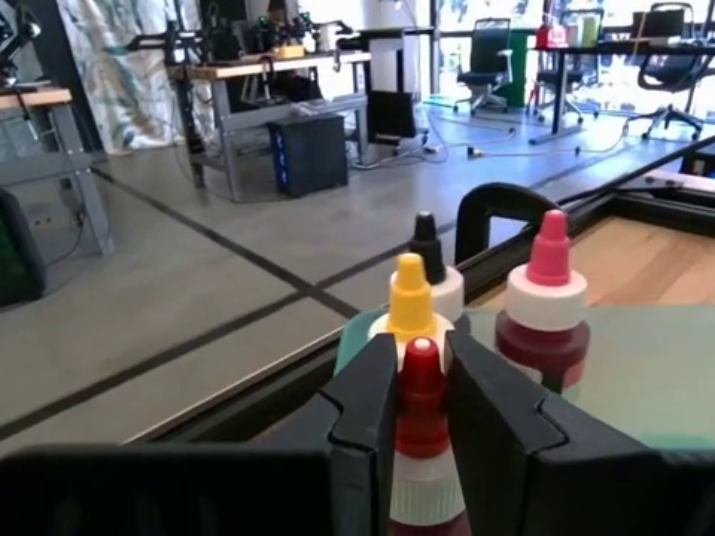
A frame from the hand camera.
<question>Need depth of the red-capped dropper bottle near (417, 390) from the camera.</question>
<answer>Around 9.6 cm.</answer>
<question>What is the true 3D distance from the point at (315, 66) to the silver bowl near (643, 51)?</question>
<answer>There isn't a silver bowl in this view.</answer>
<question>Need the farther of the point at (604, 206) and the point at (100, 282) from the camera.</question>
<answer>My answer is the point at (100, 282).</answer>
